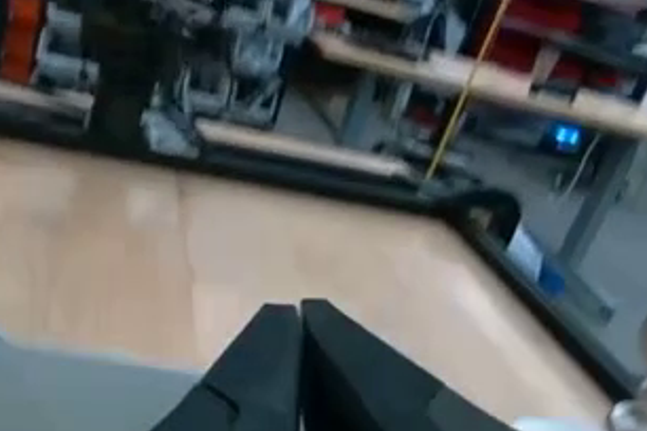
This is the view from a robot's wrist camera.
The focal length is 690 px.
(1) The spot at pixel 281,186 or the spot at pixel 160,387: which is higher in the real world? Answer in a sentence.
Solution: It's the spot at pixel 160,387.
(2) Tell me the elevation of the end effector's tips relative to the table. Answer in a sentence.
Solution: I'd estimate 7.4 inches.
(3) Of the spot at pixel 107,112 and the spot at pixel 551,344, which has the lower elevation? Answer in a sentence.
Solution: The spot at pixel 551,344 is lower.
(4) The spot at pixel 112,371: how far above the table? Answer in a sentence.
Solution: It's 1.9 inches up.
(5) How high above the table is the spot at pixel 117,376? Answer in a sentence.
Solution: Its height is 1.8 inches.
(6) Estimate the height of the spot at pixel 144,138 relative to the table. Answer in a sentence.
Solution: It's 0.8 inches up.
